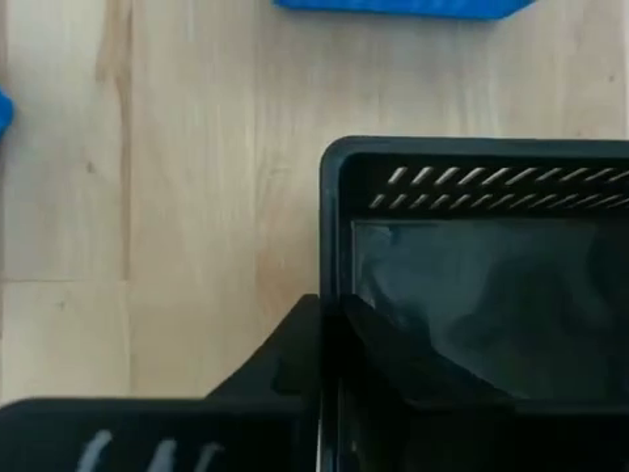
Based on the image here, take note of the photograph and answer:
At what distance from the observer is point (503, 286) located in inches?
6.33

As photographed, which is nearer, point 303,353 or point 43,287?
point 303,353

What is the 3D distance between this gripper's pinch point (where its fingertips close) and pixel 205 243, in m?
0.064

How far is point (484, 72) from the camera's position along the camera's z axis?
163 mm

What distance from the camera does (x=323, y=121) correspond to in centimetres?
15.8

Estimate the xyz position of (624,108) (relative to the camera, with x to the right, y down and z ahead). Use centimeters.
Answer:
(11.6, -4.8, 16.6)

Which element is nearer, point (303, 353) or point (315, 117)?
point (303, 353)

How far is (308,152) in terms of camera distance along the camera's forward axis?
157mm

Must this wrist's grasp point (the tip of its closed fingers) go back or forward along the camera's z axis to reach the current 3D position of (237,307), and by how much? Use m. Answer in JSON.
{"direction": "forward", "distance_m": 0.044}

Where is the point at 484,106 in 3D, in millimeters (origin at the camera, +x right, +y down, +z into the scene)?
(63, -48, 162)

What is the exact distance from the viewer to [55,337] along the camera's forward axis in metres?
0.148

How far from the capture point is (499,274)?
0.161 metres

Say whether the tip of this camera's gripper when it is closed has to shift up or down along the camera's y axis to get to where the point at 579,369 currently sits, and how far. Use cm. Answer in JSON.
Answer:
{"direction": "down", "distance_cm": 3.0}

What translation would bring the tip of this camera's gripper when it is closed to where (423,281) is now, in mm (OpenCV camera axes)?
(37, -2, 49)

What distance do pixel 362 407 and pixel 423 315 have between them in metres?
0.084

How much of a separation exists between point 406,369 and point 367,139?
55 millimetres

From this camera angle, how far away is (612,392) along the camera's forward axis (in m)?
0.161

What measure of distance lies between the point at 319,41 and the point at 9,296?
149 mm

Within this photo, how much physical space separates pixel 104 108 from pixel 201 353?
0.321 ft

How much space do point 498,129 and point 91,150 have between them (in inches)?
5.99

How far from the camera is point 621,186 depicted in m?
0.126

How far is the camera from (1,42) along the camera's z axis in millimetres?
151

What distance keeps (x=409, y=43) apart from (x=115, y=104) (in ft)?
0.368

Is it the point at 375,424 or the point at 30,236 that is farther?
the point at 30,236

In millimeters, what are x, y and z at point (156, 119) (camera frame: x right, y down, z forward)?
(-59, -43, 154)
